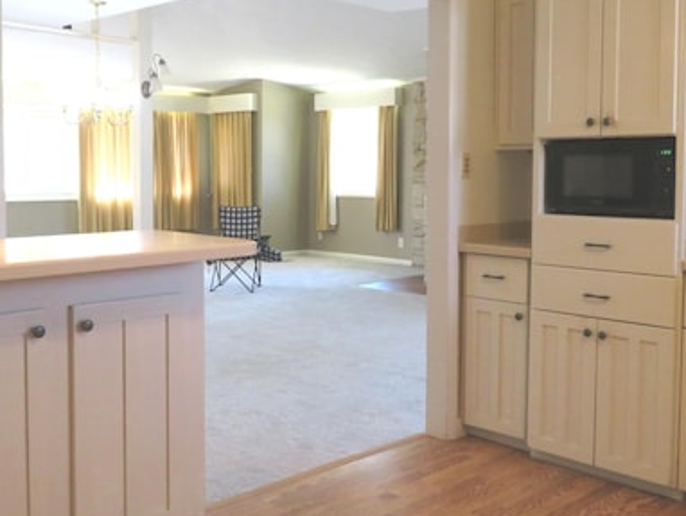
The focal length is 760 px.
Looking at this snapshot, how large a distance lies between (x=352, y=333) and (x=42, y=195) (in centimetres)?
500

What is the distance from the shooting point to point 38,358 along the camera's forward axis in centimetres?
203

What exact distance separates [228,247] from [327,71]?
8.17 metres

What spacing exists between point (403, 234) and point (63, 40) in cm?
523

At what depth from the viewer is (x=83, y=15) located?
6216 millimetres

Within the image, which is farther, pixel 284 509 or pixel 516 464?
pixel 516 464

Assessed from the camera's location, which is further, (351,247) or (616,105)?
(351,247)

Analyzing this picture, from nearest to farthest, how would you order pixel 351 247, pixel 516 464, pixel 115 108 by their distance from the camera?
pixel 516 464 → pixel 115 108 → pixel 351 247

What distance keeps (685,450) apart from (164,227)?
8728 mm

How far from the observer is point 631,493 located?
3.13 meters

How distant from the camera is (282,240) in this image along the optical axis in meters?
11.6

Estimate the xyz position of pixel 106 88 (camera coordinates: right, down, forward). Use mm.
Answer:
(-2190, -1564, 6868)

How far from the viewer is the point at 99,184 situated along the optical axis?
31.1 feet

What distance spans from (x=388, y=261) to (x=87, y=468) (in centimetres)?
859

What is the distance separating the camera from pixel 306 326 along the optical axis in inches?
253

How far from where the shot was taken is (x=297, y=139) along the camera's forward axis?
37.8 feet

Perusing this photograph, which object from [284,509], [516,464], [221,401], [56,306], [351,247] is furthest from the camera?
[351,247]

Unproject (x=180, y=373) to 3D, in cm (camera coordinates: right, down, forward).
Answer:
(-51, 36, 238)

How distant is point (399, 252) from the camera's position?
10.5 m

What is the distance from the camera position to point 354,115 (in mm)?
10924

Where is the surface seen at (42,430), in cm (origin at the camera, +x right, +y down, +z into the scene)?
(-82, 47, 206)

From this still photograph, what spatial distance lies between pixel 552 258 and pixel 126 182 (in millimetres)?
7341

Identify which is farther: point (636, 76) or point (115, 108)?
point (115, 108)
